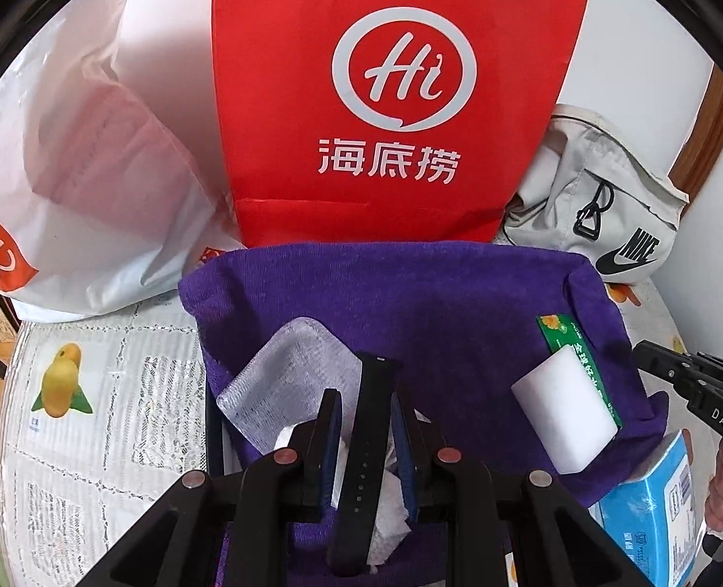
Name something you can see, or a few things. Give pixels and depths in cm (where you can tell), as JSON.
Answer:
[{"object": "red paper bag", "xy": [395, 103], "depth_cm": 15.6}, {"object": "green sachet", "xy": [565, 339]}, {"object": "blue tissue pack", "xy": [650, 511]}, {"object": "white foam block", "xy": [562, 413], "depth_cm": 15.0}, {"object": "white plastic bag", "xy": [85, 177]}, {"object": "purple towel", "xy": [419, 300], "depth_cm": 22.4}]

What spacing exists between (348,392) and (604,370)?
0.23 meters

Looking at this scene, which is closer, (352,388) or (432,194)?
(352,388)

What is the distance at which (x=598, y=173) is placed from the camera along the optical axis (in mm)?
205

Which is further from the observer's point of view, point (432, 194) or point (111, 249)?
point (432, 194)

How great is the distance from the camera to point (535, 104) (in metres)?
0.15

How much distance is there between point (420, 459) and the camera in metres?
0.07

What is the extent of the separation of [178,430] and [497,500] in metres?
0.18

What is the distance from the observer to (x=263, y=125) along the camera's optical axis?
0.16m

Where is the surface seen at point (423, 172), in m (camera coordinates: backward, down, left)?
(-0.197, -0.085, -0.043)

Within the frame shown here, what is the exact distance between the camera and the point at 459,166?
193mm

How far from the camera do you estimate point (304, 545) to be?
11.4 centimetres

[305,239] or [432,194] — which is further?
[305,239]

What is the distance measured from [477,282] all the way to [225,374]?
0.20m

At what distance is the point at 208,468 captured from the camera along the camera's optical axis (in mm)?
112

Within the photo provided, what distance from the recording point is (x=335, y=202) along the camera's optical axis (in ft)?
0.70

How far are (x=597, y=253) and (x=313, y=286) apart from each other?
292 mm

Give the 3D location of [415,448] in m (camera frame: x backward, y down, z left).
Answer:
(-0.076, 0.043, -0.015)
